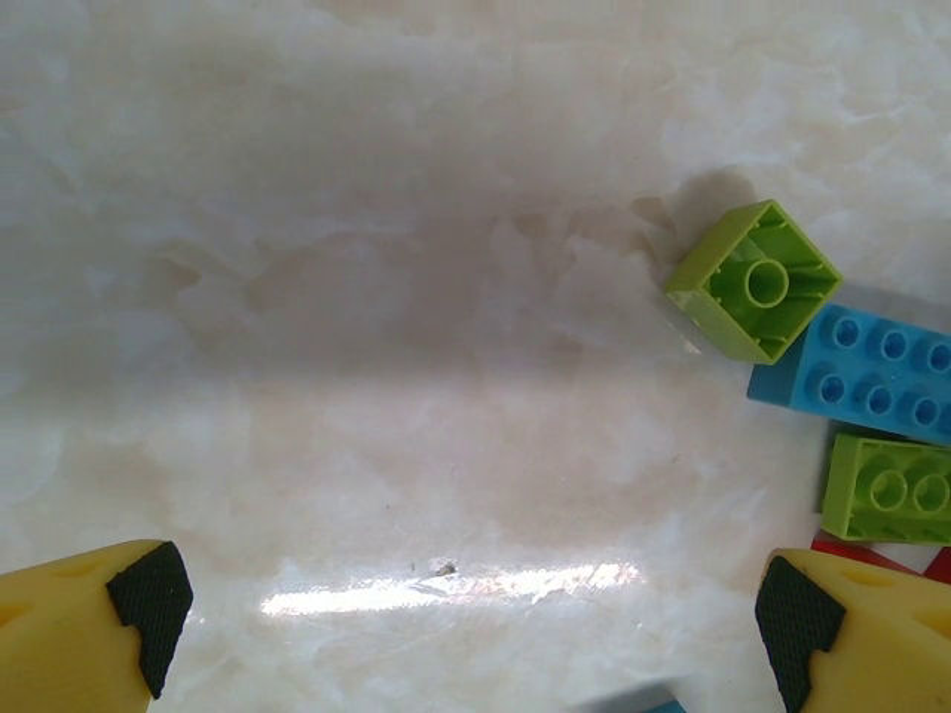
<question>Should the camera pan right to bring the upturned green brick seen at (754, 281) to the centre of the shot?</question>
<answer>Yes</answer>
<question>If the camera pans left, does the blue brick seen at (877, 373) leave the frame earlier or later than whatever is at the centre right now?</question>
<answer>Earlier</answer>
